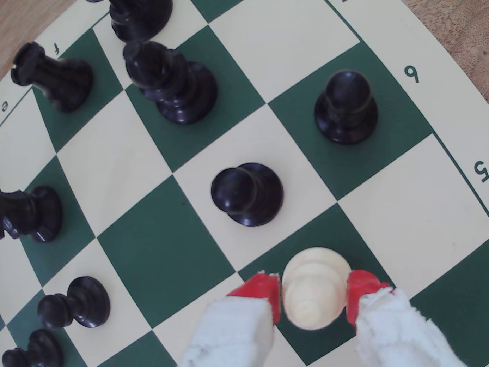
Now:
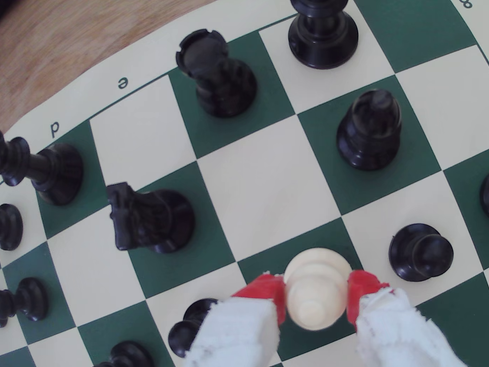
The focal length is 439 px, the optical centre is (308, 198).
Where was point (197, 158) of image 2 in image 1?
[56, 152]
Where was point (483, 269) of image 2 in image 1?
[338, 199]
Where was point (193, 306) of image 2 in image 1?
[71, 286]
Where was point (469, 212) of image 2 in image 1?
[305, 141]
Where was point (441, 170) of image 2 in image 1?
[265, 103]
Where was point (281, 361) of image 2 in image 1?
[152, 329]
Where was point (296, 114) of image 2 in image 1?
[125, 88]
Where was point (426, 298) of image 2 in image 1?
[275, 243]
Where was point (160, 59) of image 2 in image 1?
hidden
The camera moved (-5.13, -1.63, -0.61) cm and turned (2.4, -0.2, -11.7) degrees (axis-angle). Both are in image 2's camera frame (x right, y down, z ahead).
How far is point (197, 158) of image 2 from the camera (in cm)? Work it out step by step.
Same point in image 1: (56, 152)
Lens distortion: too large to triangulate
Estimated depth ≈ 14.5 cm
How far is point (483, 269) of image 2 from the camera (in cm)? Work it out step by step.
Same point in image 1: (338, 199)
Lens distortion: too large to triangulate
Estimated depth ≈ 13.6 cm
